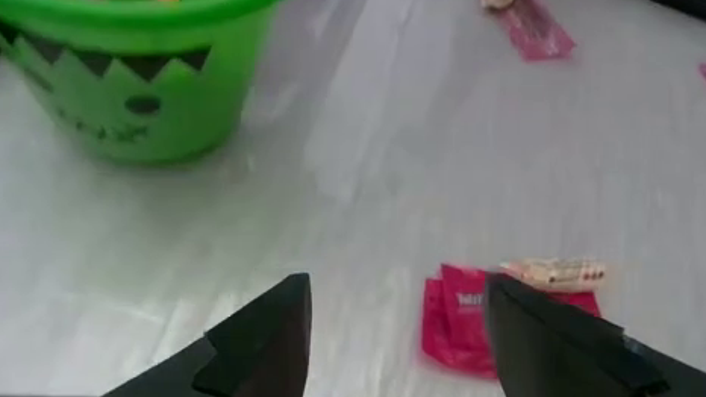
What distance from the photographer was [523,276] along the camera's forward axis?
29.6 centimetres

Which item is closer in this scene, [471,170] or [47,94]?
[47,94]

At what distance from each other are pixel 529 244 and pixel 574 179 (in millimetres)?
82

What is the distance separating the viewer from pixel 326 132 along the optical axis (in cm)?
33.8

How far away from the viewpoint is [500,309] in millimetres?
97

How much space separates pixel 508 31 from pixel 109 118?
0.358 meters

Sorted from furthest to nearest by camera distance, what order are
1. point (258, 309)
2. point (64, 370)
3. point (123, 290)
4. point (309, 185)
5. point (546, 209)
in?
point (546, 209), point (309, 185), point (123, 290), point (64, 370), point (258, 309)

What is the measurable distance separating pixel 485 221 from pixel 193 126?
19.4cm

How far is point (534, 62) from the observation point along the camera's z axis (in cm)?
44.0

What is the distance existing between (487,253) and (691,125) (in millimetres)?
281

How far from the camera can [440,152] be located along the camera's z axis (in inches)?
13.95

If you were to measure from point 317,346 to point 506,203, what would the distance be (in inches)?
6.71

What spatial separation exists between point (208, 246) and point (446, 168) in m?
0.171

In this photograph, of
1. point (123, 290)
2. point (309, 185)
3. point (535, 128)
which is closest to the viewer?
point (123, 290)

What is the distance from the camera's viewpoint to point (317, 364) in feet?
0.827

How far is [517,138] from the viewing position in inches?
15.05

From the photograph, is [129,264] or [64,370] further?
[129,264]

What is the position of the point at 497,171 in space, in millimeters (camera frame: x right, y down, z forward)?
(106, -19, 358)

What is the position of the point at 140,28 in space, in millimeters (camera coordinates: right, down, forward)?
(-75, -60, 175)

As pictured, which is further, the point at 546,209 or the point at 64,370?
the point at 546,209

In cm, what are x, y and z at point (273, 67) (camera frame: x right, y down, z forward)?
(-5.7, -9.5, 35.9)

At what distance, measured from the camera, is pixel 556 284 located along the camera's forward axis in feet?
0.990

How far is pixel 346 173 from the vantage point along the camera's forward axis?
1.062ft
